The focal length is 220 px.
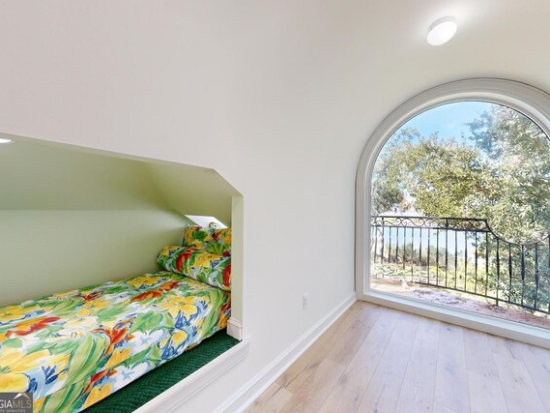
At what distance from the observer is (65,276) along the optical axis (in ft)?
4.80

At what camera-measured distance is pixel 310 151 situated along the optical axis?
1.64 m

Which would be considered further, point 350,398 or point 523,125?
point 523,125

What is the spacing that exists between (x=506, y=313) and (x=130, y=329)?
2901 millimetres

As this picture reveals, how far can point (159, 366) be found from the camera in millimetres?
1043

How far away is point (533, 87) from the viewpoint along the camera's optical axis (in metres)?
1.64

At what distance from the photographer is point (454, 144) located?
206 cm

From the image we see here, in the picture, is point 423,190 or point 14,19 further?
point 423,190

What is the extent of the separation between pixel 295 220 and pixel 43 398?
1.34 meters

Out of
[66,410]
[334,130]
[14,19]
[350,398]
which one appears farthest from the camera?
[334,130]

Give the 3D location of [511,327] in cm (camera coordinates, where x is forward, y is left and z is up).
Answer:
(179, -197, -100)

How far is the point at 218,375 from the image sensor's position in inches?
42.9

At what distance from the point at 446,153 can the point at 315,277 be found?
5.72ft

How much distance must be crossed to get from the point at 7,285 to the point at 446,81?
11.1ft

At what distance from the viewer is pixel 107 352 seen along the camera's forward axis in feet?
3.01

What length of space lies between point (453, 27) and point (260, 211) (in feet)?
4.95

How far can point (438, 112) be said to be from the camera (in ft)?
6.93

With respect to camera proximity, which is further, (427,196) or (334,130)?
(427,196)

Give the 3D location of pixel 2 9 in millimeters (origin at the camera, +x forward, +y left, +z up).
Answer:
(506, 601, 435)

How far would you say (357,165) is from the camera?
2.44 metres

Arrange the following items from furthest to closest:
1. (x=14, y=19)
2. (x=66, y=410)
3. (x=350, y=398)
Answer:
(x=350, y=398) → (x=66, y=410) → (x=14, y=19)

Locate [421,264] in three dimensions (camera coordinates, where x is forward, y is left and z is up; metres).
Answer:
(2.39, -1.62, -0.64)

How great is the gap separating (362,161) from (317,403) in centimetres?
211
